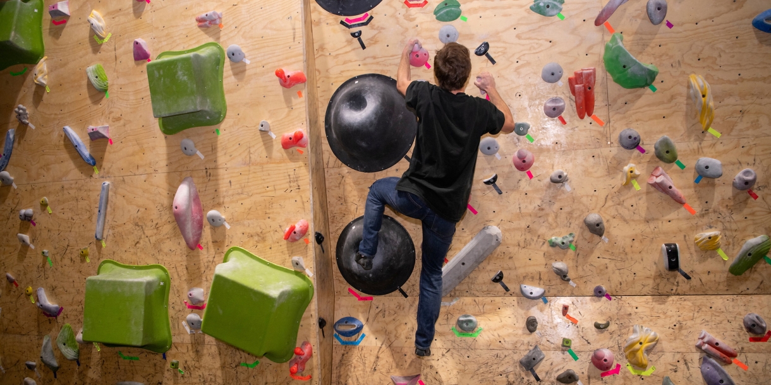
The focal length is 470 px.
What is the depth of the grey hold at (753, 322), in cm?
288.5
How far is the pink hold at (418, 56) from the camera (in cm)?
301.0
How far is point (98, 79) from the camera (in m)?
3.268
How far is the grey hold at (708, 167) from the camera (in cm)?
285.2
